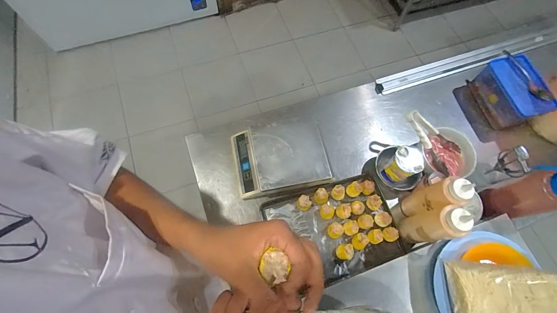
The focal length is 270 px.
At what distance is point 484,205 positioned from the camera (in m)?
0.677

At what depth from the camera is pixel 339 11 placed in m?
1.968

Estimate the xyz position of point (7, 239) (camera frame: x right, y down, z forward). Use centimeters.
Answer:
(-20.1, 6.2, 20.0)

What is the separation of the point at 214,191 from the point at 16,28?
5.517ft

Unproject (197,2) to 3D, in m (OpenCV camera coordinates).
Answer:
(-0.531, -1.013, 1.771)

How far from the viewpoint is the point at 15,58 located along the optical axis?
1.521 metres

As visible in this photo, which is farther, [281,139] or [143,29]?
[143,29]

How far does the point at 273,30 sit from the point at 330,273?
1.730 meters

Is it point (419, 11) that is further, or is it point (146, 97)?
point (419, 11)

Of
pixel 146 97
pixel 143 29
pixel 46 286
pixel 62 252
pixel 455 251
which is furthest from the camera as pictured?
pixel 143 29

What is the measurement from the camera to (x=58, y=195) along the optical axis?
26.5cm

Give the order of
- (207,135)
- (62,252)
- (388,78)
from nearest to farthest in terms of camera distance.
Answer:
(62,252)
(207,135)
(388,78)

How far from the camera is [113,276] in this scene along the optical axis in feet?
0.801

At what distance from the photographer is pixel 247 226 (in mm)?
299

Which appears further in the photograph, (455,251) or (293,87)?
(293,87)

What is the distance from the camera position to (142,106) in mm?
1673

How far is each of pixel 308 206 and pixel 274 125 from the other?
223 millimetres

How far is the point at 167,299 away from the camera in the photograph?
327mm

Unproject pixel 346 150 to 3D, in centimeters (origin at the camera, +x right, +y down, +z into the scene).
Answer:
(19.3, -1.7, 76.1)

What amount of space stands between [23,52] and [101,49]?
1.266 ft

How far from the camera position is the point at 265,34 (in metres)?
1.885

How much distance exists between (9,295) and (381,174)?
0.679 metres

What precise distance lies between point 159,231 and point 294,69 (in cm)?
163.2
